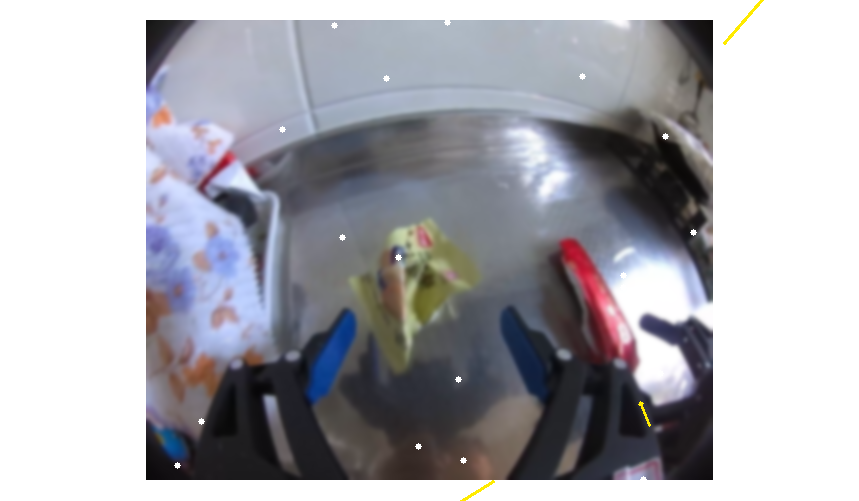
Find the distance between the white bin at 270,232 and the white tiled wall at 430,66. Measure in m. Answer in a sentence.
The distance is about 0.229 m.

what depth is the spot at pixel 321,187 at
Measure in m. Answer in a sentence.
The camera is 0.217 m from the spot at pixel 321,187.

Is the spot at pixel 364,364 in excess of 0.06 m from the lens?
yep

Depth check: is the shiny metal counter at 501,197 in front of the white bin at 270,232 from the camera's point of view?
nope

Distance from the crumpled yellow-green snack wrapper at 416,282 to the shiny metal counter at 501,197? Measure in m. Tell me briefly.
Estimated: 0.142 m.

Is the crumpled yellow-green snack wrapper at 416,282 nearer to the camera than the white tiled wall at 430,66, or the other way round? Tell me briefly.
Looks like the crumpled yellow-green snack wrapper.

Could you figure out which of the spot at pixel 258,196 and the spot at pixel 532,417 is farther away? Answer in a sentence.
My answer is the spot at pixel 258,196.

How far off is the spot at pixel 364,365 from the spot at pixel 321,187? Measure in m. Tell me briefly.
~0.190 m

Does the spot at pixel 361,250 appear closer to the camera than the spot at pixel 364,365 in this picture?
nope

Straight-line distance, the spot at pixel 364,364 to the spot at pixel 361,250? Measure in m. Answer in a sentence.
They're about 0.091 m apart.

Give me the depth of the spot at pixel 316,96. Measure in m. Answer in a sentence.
The camera is 0.156 m from the spot at pixel 316,96.

